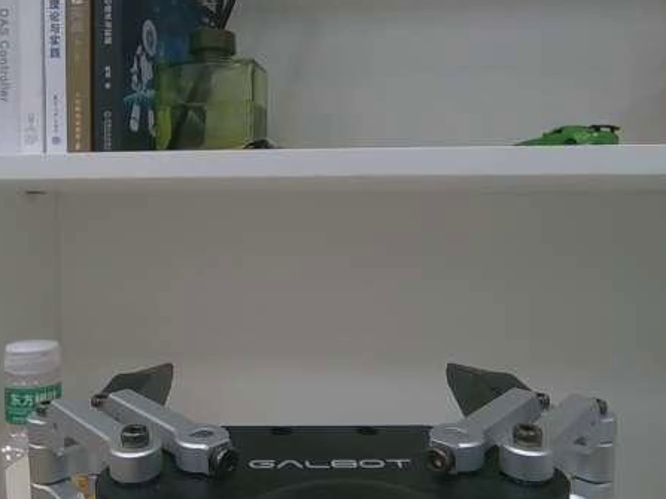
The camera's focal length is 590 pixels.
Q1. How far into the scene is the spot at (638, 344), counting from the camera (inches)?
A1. Around 23.8 inches

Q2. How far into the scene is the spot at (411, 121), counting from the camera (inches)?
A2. Around 23.6 inches

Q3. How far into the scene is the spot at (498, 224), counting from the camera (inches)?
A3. Around 23.8 inches

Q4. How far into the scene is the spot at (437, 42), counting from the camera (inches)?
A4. Around 23.4 inches

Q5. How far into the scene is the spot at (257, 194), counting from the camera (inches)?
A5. Around 24.2 inches

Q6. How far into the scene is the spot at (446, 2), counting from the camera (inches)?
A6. Around 23.3 inches

